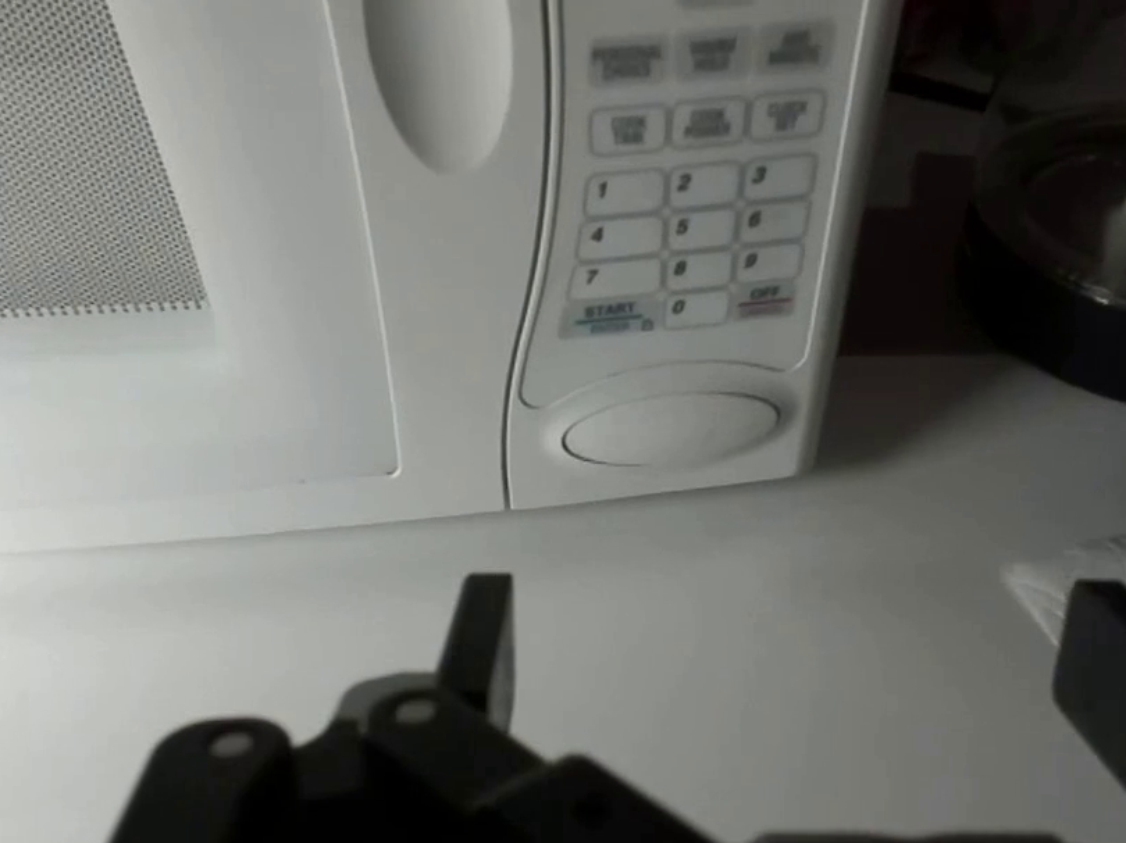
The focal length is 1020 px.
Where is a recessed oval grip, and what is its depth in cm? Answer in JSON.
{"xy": [445, 84], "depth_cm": 22.0}
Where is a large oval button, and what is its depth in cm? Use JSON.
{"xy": [669, 427], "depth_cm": 30.0}
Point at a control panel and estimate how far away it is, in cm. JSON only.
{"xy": [688, 209], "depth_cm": 25.0}
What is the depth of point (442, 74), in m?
0.218
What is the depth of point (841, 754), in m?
0.280
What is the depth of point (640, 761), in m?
0.278
